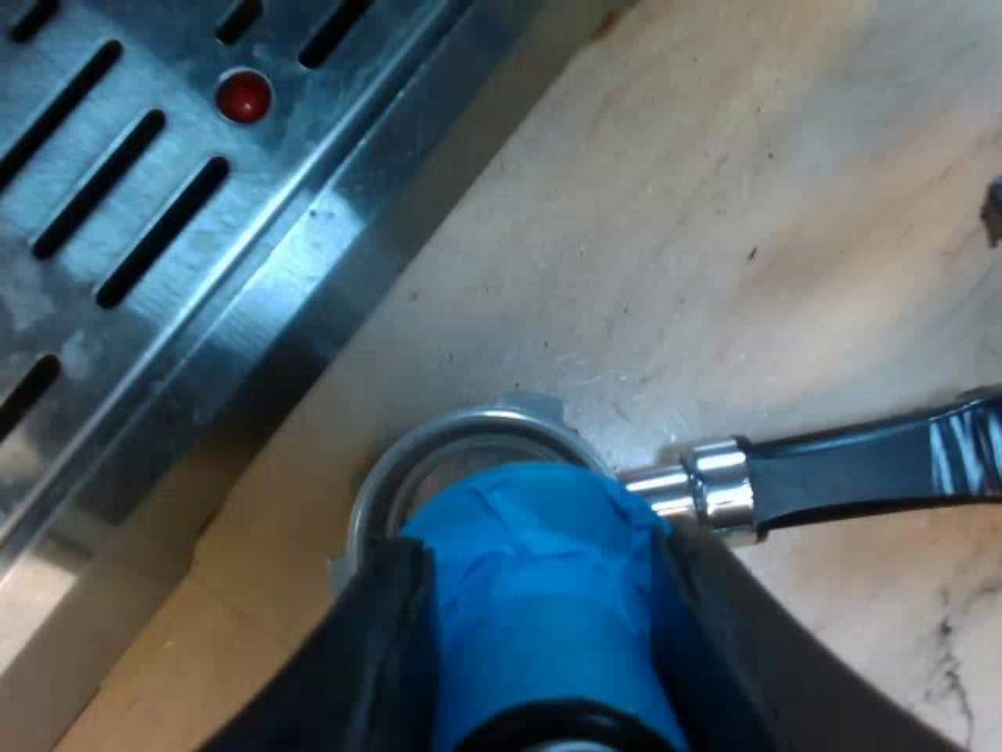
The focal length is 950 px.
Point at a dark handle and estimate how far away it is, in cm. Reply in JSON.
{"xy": [937, 458], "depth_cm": 22.0}
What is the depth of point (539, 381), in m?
0.242
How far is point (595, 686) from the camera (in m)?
0.092
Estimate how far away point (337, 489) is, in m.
0.235
